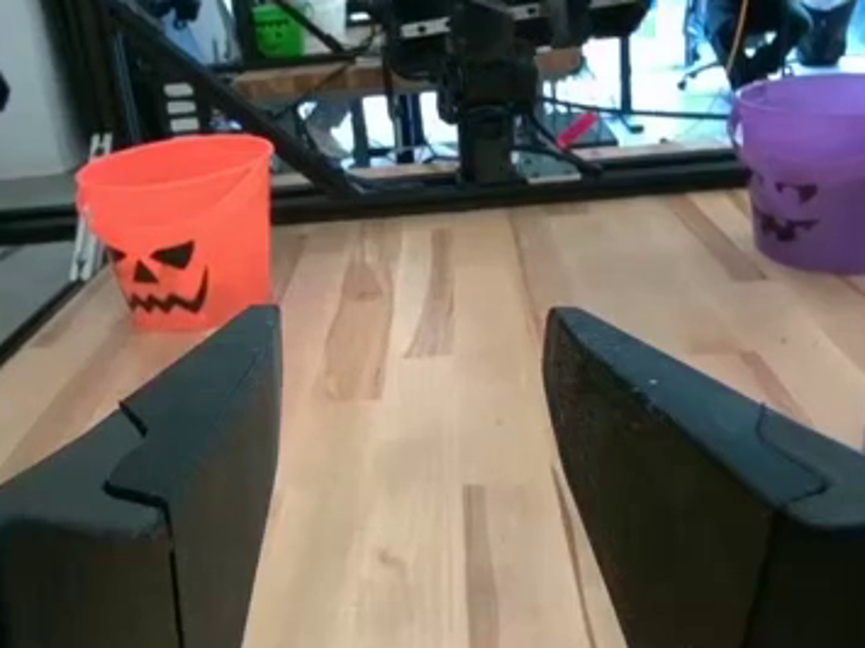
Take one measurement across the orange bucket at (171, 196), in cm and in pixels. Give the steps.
Physical size ≈ 12.1 cm
Edges: (100, 239), (270, 228)
Apparent size = √((270 - 100)² + (239 - 228)²) = 170 px
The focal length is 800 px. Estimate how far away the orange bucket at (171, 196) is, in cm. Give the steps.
Depth = focal length × physical size / apparent size = 800 × 12.1 / 170 = 56.9 cm
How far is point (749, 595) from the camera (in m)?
0.062
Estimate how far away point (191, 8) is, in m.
2.193
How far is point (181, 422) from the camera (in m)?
0.072
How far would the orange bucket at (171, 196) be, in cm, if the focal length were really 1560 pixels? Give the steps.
Depth = focal length × physical size / apparent size = 1560 × 12.1 / 170 = 111.0 cm
